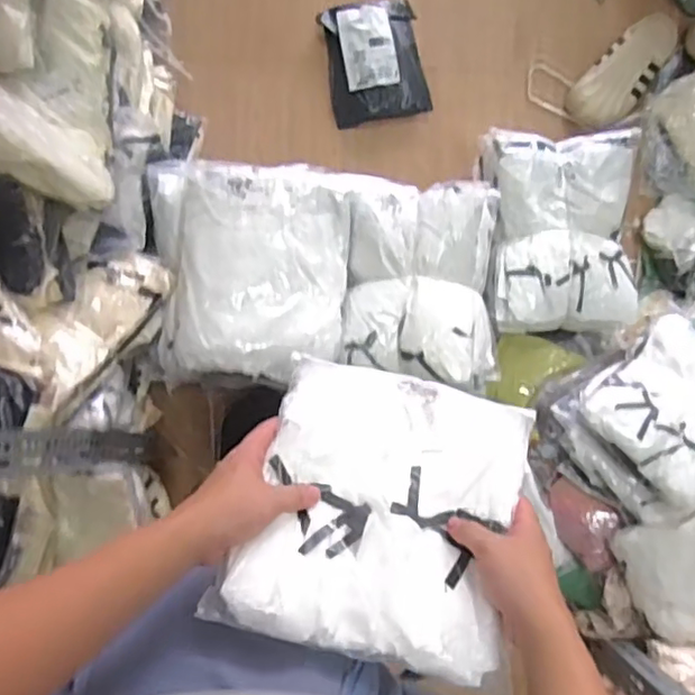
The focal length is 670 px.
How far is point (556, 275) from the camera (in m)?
1.17
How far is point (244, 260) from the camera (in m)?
1.00
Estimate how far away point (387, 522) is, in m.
0.55
